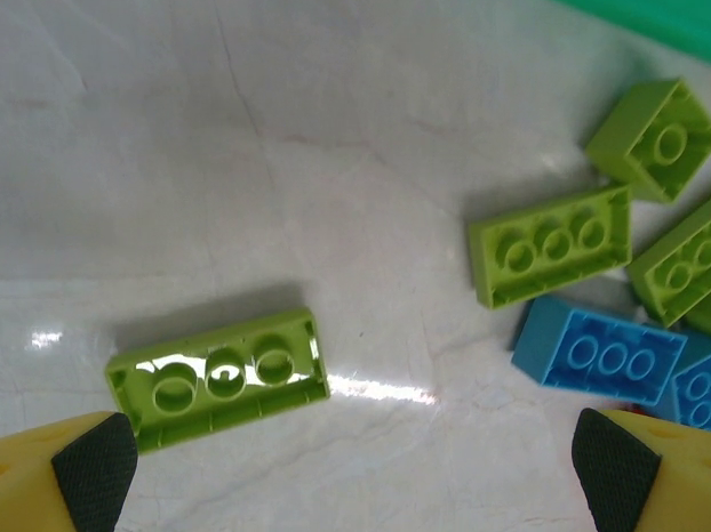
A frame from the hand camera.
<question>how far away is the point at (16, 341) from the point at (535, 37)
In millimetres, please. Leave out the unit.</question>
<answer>195</answer>
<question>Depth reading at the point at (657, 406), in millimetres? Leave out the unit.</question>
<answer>201</answer>
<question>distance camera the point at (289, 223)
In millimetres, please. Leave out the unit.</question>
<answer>147</answer>
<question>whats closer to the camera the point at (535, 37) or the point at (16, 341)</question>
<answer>point at (16, 341)</answer>
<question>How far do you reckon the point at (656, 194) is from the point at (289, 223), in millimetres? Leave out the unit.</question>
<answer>130</answer>
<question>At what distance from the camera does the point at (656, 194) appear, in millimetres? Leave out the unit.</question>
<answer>160</answer>
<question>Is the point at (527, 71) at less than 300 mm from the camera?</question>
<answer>yep</answer>
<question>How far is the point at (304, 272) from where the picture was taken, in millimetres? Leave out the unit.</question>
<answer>153</answer>
